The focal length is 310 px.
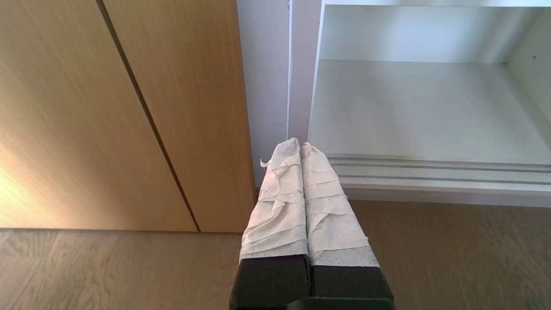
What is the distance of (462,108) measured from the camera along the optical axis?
1030mm

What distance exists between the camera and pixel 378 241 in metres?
0.814

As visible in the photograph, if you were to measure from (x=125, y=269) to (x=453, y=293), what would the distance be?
0.804m

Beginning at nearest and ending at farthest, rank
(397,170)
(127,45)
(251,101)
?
1. (127,45)
2. (251,101)
3. (397,170)

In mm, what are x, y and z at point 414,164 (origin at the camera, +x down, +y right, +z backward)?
(28, 400, -898)

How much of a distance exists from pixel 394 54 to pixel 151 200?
0.986m

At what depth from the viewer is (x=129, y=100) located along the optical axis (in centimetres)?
48.4

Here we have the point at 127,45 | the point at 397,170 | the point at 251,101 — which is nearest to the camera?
the point at 127,45

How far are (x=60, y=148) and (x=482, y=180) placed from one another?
1.024m

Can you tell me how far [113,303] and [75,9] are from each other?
0.641m

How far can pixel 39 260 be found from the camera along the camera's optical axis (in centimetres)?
78.8

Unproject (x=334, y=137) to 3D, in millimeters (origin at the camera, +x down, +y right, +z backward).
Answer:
(-55, 178, -956)

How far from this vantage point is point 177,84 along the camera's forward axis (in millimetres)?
461

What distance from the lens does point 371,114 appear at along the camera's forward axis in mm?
1016

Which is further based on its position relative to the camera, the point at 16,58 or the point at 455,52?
the point at 455,52

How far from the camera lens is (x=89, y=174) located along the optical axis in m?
0.629

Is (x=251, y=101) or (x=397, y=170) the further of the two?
(x=397, y=170)

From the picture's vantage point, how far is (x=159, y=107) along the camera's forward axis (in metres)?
0.496

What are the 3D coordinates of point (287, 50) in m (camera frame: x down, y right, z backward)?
(-0.184, 0.021, -0.555)

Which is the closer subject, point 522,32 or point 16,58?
point 16,58

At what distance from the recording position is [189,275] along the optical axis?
75.3cm

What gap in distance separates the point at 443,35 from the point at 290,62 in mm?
806

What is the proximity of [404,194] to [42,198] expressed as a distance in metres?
0.923
